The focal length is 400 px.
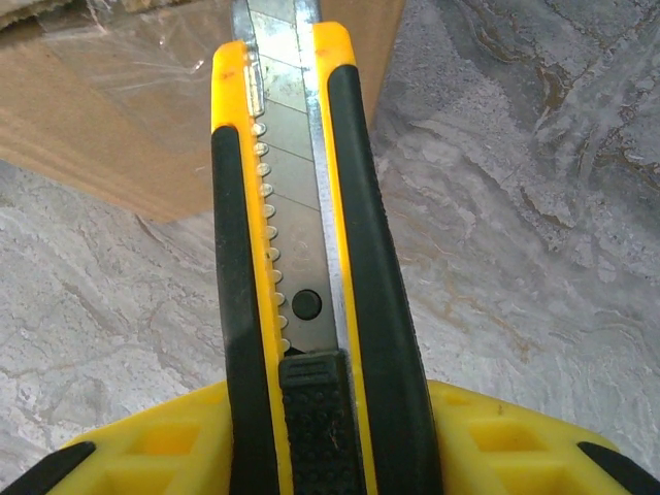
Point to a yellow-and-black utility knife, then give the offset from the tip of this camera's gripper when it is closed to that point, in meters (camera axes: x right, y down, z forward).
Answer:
(351, 258), offset (0.002, -0.034, -0.024)

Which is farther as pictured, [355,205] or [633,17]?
[633,17]

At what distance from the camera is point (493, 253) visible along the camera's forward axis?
24.6cm

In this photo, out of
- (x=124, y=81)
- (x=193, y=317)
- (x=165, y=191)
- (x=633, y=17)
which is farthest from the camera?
(x=633, y=17)

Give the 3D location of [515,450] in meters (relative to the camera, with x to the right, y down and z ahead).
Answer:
(0.032, 0.035, 0.069)

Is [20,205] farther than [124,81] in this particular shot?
Yes

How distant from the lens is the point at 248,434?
6.8 cm

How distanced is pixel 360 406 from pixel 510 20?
0.941 ft

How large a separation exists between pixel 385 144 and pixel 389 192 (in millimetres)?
30

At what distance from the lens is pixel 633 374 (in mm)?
240

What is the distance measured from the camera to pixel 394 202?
0.816 feet

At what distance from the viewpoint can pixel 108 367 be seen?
23.6 cm

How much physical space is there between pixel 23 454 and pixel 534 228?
1.087 ft

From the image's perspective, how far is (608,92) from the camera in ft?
0.847

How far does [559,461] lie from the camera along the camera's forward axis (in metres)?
0.058

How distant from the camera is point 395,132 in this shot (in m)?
0.254

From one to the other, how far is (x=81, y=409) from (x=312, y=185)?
238 millimetres

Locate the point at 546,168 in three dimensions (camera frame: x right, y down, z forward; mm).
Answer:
(135, -50, 252)
